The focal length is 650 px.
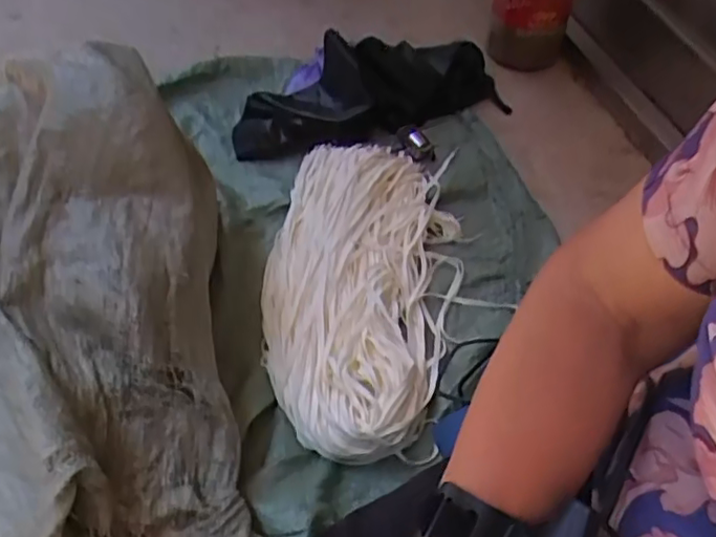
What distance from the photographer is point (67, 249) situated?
0.683 m

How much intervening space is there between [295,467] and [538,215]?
55.2cm

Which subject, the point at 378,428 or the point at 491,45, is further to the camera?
the point at 491,45

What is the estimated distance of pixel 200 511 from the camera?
65.0 centimetres

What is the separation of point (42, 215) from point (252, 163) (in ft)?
1.680

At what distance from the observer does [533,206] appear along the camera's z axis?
102.6 cm

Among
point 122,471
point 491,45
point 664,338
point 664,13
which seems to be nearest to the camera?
point 664,338

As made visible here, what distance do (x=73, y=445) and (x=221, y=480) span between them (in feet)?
0.575

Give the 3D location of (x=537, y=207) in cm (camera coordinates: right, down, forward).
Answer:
(28.9, -9.9, 102.7)

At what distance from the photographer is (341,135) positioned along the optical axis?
3.707ft

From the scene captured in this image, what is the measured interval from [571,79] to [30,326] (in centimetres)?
98.3

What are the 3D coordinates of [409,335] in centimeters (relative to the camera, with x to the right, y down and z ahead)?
(6.9, 8.8, 85.9)

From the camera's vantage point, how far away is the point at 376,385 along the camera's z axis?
30.60 inches

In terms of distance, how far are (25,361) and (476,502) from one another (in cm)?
44.8

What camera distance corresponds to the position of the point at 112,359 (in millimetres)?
667

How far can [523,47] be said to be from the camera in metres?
1.198

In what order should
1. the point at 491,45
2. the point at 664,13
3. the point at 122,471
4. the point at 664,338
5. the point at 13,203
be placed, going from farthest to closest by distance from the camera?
the point at 491,45 > the point at 664,13 > the point at 13,203 > the point at 122,471 > the point at 664,338

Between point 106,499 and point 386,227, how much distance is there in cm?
54.3

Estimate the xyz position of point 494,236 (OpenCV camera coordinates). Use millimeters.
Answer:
(213, -50, 999)

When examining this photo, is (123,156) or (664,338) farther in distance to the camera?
(123,156)

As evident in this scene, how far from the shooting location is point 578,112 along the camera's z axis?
3.796 ft

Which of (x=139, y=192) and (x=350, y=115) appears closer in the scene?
(x=139, y=192)

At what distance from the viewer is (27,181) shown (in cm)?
68.1
